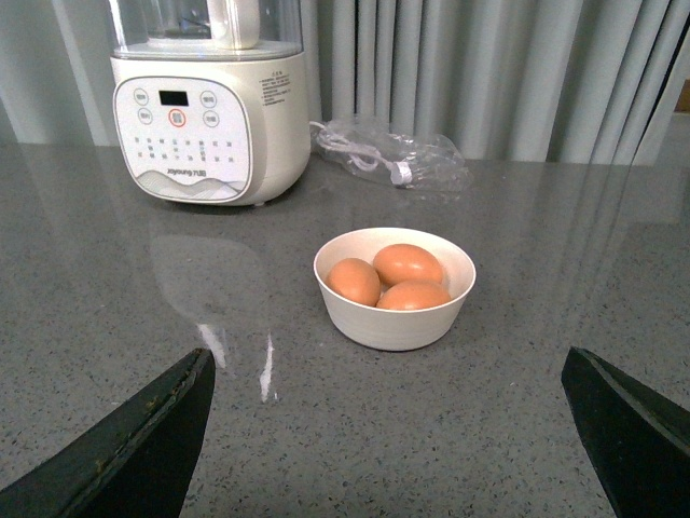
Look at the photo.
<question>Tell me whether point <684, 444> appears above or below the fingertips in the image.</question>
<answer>Below</answer>
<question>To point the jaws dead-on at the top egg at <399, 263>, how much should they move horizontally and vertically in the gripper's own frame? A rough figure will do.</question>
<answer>Right: 3 centimetres, down: 10 centimetres</answer>
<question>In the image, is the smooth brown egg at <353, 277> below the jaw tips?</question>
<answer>No</answer>
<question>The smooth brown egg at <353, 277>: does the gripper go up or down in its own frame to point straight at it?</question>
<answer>Down</answer>
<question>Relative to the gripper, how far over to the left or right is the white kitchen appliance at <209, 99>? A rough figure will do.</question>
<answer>Left: 14 centimetres</answer>
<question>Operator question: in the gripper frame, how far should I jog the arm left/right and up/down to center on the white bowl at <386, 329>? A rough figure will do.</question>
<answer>Right: 2 centimetres, down: 11 centimetres</answer>
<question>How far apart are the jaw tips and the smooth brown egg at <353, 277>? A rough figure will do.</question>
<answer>Roughly 21 centimetres</answer>
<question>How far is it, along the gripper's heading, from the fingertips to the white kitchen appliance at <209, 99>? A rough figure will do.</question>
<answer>Roughly 37 centimetres</answer>
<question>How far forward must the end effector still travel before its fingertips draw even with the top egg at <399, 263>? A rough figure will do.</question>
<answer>Roughly 22 centimetres</answer>
